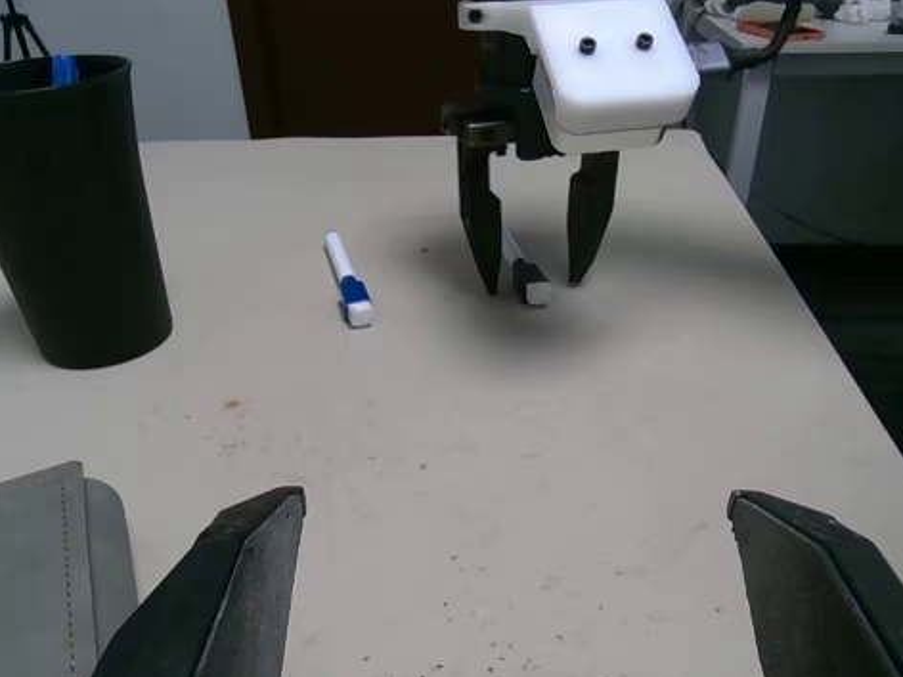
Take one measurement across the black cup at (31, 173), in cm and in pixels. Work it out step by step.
True size ≈ 12.8 cm
Opposite edges: (14, 64), (63, 366)
Size in the image = √((63 - 14)² + (366 - 64)²) = 306 px
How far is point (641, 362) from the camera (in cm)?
30.9
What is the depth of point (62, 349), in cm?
31.9
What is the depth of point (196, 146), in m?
0.63
